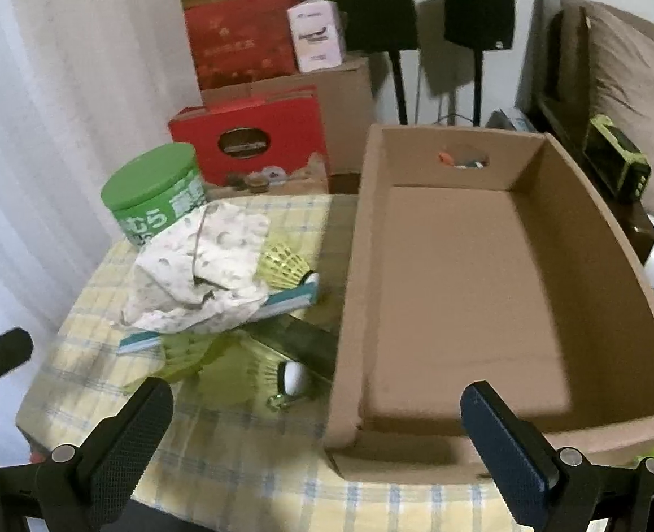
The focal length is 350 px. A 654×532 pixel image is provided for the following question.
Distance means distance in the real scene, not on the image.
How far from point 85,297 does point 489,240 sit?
0.476 meters

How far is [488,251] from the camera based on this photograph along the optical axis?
0.325 metres

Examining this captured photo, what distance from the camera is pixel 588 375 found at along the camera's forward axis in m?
0.215

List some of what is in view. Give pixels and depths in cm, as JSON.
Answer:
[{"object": "open cardboard box", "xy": [472, 295], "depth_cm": 29.1}, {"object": "yellow checked cloth", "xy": [269, 487], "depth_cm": 20.4}, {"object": "crumpled white patterned cloth", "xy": [201, 267], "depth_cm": 24.9}]

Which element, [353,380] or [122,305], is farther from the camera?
[122,305]

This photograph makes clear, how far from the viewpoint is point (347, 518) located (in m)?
0.181

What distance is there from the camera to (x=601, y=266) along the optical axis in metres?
0.241

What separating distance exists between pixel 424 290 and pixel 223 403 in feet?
0.647

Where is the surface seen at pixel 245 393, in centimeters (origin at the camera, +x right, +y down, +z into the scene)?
(-6.5, 10.2, 26.1)

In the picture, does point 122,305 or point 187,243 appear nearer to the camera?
point 187,243

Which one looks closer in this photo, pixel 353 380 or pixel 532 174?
pixel 353 380

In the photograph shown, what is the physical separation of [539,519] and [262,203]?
16.96 inches

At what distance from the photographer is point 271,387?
264 mm

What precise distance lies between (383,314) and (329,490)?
0.150 metres

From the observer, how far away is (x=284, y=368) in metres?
0.250

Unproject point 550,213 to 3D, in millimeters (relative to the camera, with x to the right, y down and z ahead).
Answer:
(257, -63, 337)

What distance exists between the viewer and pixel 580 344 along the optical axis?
236 millimetres

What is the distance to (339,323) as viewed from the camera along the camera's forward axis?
0.297 metres
